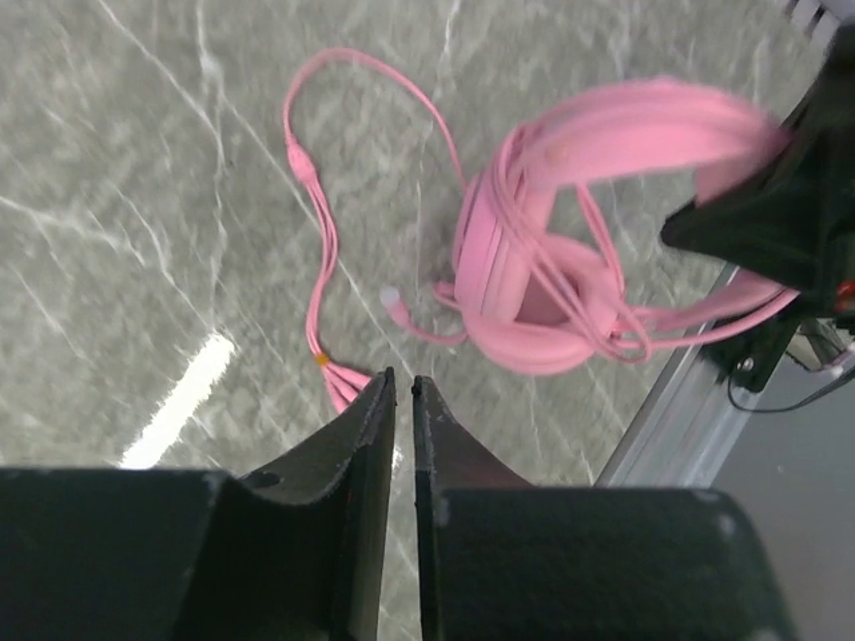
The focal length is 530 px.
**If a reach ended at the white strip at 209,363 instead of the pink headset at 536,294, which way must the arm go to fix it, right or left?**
Right

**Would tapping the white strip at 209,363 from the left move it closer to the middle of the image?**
Yes

